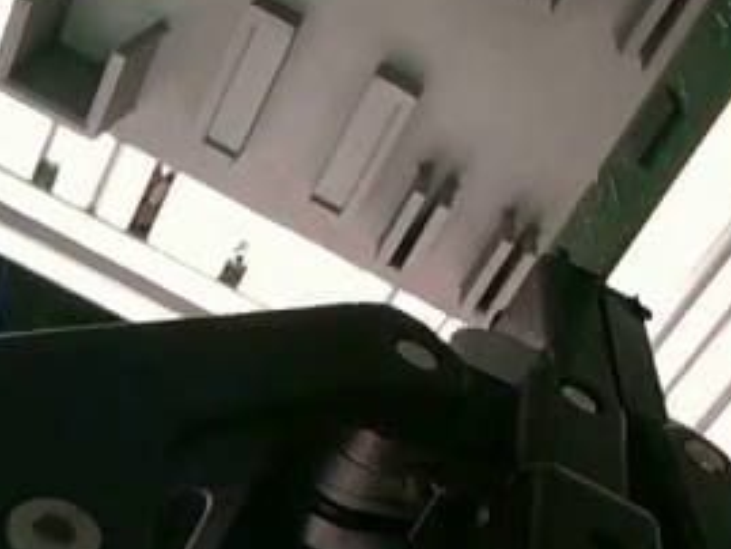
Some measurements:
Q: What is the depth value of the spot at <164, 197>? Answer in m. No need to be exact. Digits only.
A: 0.44
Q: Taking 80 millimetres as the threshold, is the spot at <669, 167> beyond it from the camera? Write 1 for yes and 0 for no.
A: 1
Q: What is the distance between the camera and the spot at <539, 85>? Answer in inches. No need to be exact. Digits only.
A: 15
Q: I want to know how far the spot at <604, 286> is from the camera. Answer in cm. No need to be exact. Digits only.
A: 17
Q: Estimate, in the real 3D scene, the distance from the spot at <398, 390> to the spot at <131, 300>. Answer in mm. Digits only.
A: 361
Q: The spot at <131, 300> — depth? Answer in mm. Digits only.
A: 459
